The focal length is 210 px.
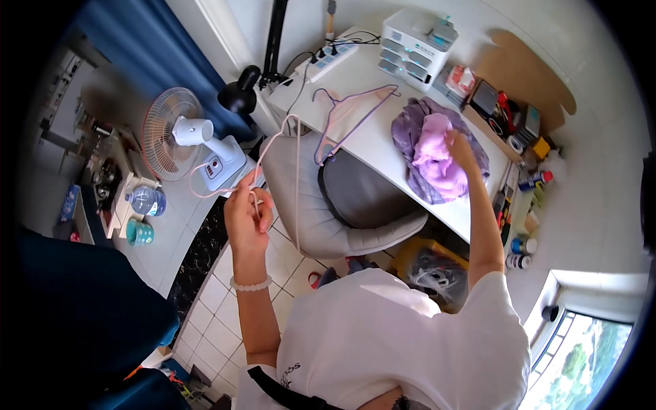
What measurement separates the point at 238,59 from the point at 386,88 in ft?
1.77

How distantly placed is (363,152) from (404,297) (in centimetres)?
43.6

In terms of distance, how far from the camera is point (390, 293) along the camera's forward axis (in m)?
0.37

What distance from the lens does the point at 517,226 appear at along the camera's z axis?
1.736 ft

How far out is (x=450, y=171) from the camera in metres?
0.53

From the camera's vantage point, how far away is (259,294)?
11.55 inches

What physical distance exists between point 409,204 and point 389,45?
68.4 centimetres

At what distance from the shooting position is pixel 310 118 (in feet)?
2.15

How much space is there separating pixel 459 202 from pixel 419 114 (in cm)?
29.8

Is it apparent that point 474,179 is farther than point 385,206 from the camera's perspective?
No

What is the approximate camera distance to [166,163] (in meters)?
0.65

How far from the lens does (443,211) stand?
1.900ft

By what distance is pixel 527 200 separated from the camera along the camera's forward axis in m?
0.52

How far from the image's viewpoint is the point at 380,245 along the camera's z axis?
29.04 inches

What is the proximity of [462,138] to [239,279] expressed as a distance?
0.53 metres

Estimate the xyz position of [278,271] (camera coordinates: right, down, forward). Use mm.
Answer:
(-352, 466, 1394)

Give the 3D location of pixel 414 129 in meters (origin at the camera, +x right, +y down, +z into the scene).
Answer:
(0.252, -0.224, 0.553)

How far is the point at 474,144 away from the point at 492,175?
129 mm

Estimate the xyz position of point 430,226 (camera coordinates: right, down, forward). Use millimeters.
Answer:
(662, 141, 1243)

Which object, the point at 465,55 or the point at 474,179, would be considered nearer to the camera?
the point at 474,179
